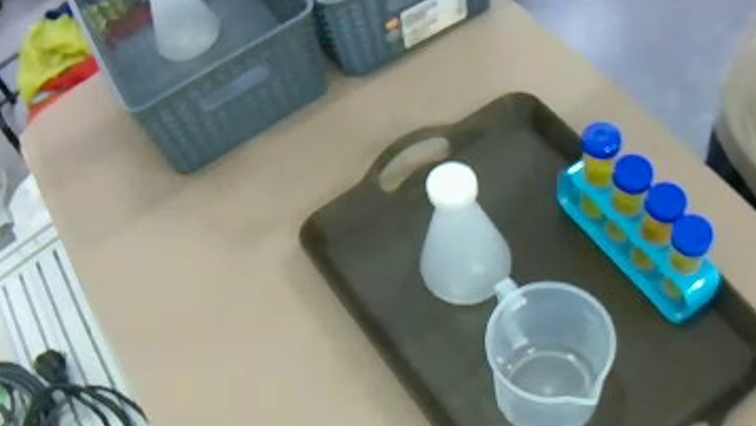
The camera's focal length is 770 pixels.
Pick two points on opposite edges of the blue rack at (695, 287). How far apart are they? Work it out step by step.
True size ~ 17.4 cm
Opposite edges: (568, 169), (704, 305)
Size in the image = sqrt((704 - 568)**2 + (305 - 169)**2) = 192 px
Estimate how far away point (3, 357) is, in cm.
90.6
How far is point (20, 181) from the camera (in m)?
2.075
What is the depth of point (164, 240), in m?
0.790
